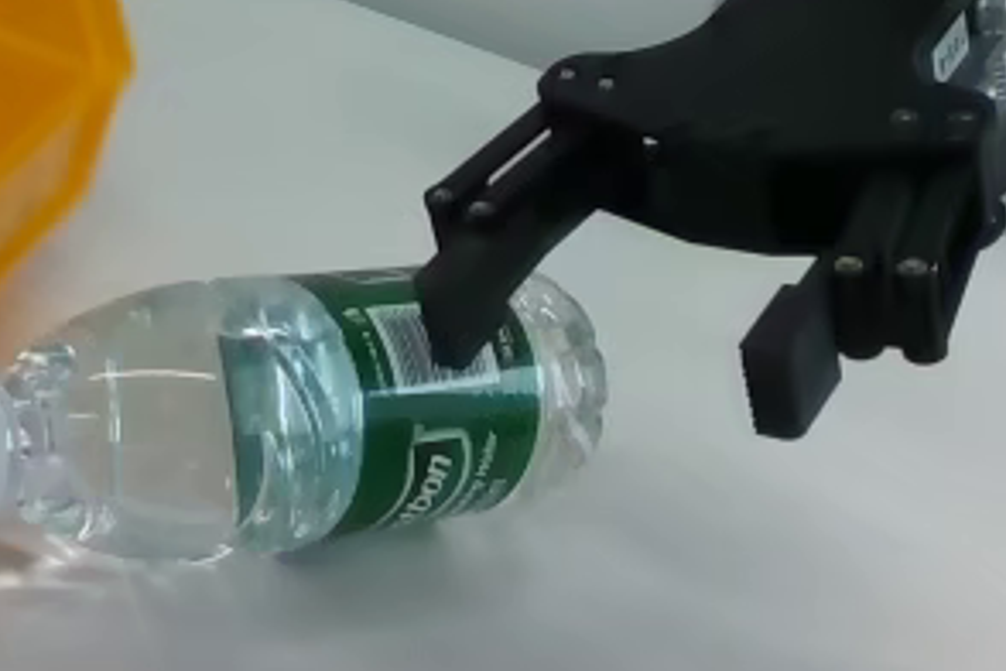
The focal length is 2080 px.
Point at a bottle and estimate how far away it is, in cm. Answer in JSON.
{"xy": [258, 419], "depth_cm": 42.6}
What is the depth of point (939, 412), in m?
0.64
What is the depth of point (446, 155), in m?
0.71
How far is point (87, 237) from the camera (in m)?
0.58
